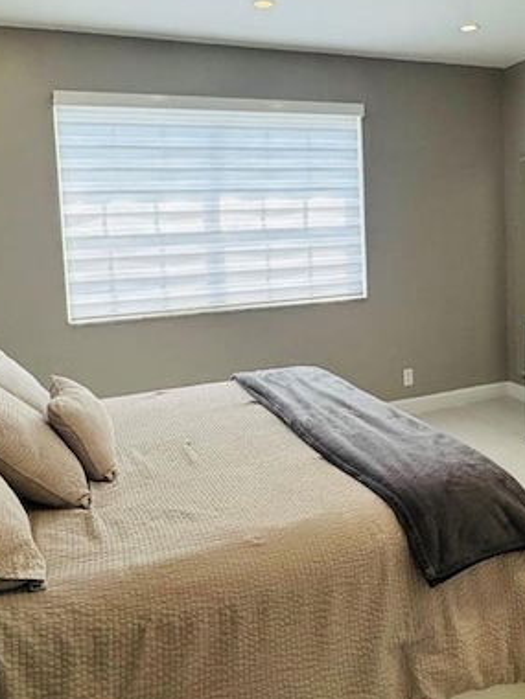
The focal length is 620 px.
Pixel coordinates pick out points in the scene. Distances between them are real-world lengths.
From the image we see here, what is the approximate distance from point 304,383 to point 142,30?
2.27 metres

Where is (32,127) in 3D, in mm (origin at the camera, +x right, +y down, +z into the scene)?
(-1256, -1260, 3488)

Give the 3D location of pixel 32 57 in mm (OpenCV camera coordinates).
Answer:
(-1254, -1638, 3425)

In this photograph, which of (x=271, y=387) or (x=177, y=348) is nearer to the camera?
(x=271, y=387)

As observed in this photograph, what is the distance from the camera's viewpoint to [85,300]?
380 centimetres

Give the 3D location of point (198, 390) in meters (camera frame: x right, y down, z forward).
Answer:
(-0.27, 0.16, 2.93)

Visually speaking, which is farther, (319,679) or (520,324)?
(520,324)

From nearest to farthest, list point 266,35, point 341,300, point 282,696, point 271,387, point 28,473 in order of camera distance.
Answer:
point 282,696, point 28,473, point 271,387, point 266,35, point 341,300

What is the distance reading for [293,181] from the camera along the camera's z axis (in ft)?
13.3

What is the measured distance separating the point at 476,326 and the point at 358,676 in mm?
3624

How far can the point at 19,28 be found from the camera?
3.38m

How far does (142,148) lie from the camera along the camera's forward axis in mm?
3710

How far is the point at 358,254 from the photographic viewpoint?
4.28 m

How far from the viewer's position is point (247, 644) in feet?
4.61

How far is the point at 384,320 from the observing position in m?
4.41

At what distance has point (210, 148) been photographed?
3825mm

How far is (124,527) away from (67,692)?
1.31ft

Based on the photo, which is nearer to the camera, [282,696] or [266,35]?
[282,696]

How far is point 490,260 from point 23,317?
328 cm

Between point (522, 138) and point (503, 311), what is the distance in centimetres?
133

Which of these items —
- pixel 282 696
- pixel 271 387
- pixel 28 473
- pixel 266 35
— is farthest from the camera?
pixel 266 35

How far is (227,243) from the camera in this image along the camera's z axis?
399 centimetres

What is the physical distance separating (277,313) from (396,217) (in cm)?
111
